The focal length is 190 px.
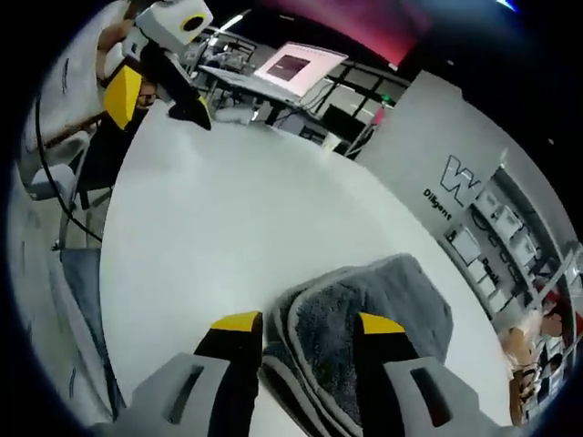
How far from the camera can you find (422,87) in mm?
1910

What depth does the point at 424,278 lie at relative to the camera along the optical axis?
31.2 centimetres

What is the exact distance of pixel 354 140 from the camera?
8.735ft

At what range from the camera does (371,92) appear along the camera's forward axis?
10.037ft

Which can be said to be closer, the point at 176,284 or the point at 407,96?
the point at 176,284

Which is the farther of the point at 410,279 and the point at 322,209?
the point at 322,209

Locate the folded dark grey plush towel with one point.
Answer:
[383,300]

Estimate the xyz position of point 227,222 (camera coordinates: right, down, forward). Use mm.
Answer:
(-82, -4, 199)

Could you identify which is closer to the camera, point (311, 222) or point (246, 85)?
point (311, 222)

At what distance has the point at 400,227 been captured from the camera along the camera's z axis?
1.928 ft

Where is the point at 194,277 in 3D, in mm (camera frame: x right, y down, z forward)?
(-87, 41, 134)

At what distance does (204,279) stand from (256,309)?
4.9 centimetres

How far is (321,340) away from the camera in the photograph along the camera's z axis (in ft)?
0.42

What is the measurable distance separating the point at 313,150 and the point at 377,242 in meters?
0.47

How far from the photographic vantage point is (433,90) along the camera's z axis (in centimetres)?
182.3

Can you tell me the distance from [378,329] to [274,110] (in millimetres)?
789

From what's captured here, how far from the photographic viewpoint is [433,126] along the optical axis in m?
2.00

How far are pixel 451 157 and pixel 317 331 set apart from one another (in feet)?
9.55
